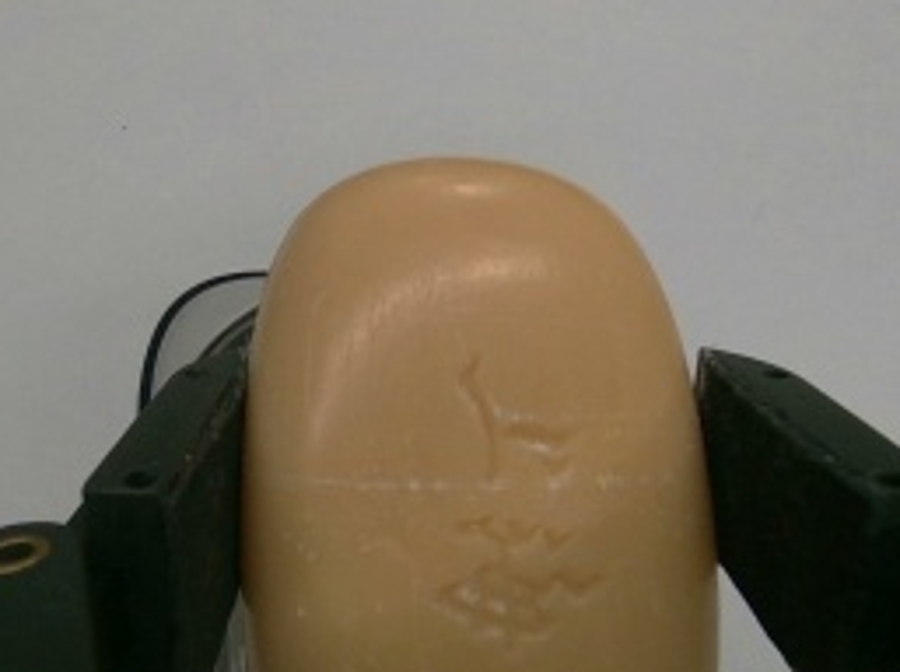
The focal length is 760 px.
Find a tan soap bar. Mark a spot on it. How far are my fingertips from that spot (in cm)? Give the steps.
Where the fingertips would meet: pixel (460, 411), depth ≈ 11.4 cm
Tan soap bar: pixel (481, 547), depth ≈ 7.9 cm
Forward = object depth − fingertip depth = 7.9 − 11.4 = -3.5 cm
Right of the fingertips ≈ -0.1 cm
Down from the fingertips ≈ 1.2 cm
Distance = √(forward² + right² + down²) = √((-3.5)² + (-0.1)² + 1.2²) = 3.7 cm
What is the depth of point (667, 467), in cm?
8.6
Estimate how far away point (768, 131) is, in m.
0.262
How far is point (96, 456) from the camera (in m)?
0.201
